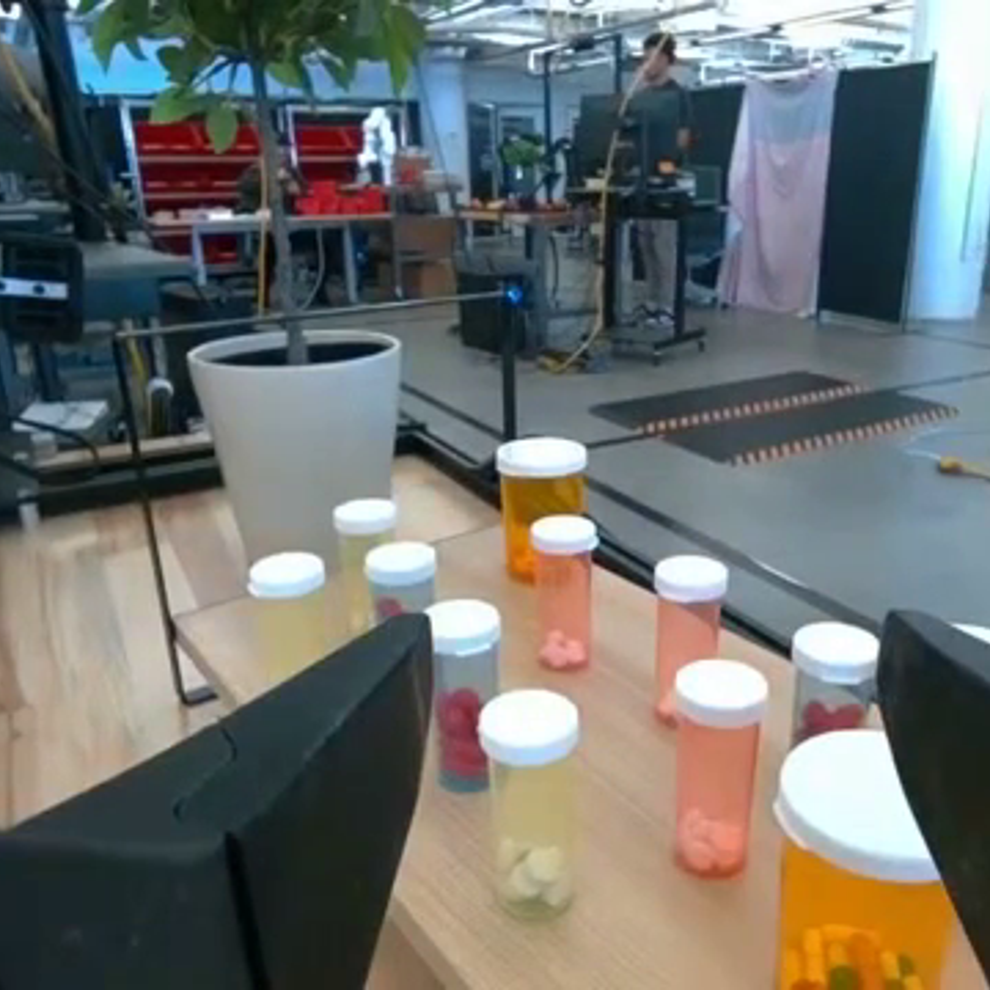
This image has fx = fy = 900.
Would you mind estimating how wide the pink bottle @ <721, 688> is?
2.2 cm
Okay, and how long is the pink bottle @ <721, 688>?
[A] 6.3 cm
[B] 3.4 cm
A
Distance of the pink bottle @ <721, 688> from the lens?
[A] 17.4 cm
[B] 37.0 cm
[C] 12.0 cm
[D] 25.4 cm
D
